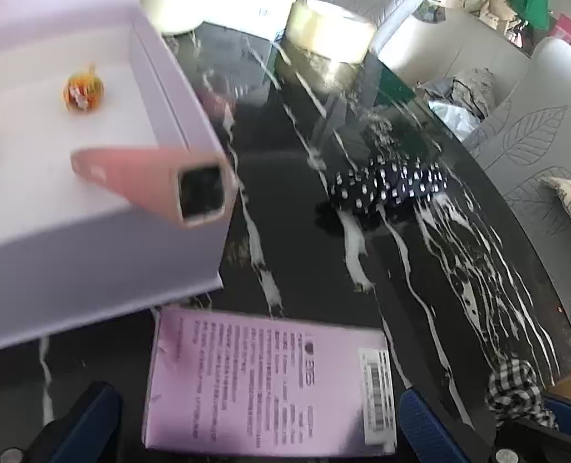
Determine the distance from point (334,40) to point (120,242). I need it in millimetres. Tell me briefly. A string stretched from point (334,40) to point (120,242) would measure 352 mm.
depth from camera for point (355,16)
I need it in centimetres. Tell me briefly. Point (355,16) is at a depth of 37.5 cm.
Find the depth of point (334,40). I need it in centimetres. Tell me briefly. Point (334,40) sits 34.2 cm from the camera.
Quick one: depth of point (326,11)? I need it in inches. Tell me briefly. The z-distance from the camera to point (326,11) is 14.4 in.
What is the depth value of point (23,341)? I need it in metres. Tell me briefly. From where the picture was taken, point (23,341) is about 0.099 m away.
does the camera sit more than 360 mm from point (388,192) Nope
